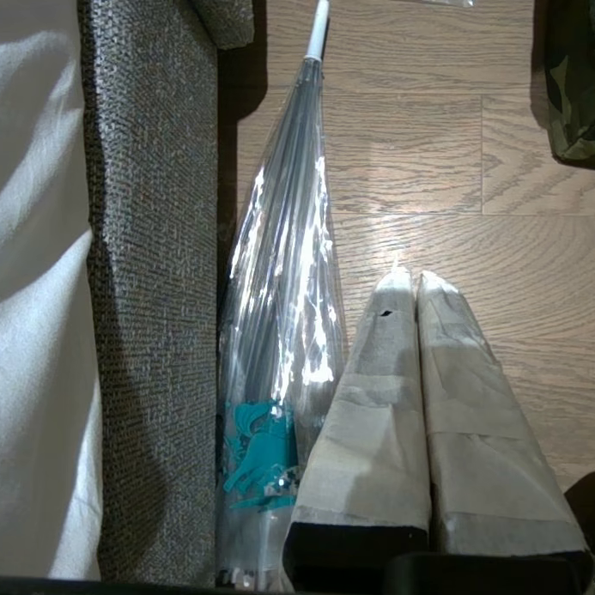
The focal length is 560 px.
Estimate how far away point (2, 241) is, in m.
0.21
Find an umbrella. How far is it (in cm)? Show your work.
Location: (281, 331)
Edges: (227, 294), (338, 295)
Size in pixels = √((338 - 227)² + (295 - 294)²) = 111 px
Actual size ≈ 11.0 cm
Depth = focal length · actual size / size in pixels = 560 · 11.0 / 111 = 55.5 cm
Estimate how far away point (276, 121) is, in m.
0.58
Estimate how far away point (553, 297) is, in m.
0.59
